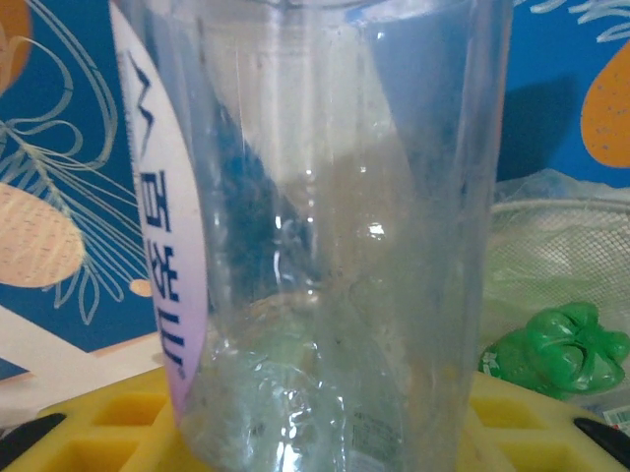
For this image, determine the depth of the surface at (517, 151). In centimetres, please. Depth: 35.1 centimetres.
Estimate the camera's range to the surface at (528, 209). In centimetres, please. Around 24.5 centimetres.
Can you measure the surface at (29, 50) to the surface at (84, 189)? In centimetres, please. About 12.8 centimetres apart.
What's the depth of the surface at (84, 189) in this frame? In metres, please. 0.368 metres or so.
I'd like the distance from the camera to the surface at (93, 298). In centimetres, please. That's 49.2 centimetres.
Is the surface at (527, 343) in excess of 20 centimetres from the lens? yep
